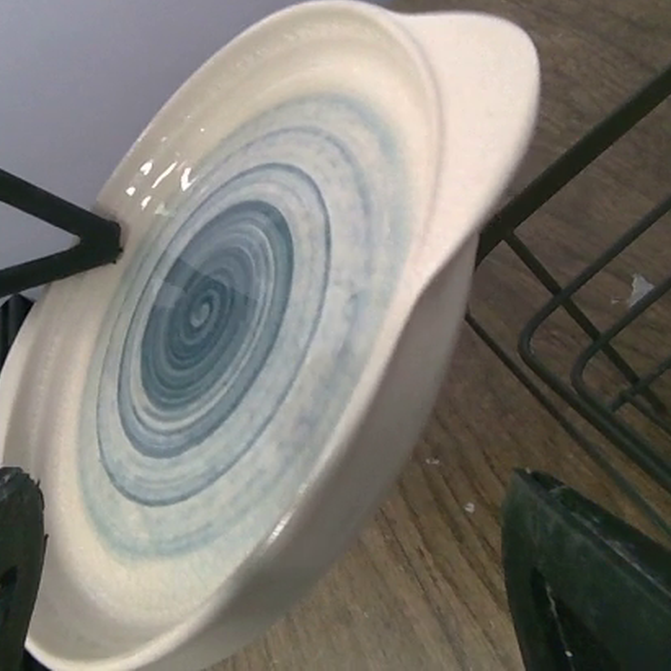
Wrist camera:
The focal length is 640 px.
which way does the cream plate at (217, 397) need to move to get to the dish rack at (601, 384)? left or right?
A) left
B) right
B) right
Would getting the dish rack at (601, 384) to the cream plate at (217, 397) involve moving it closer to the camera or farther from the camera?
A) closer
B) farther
A) closer
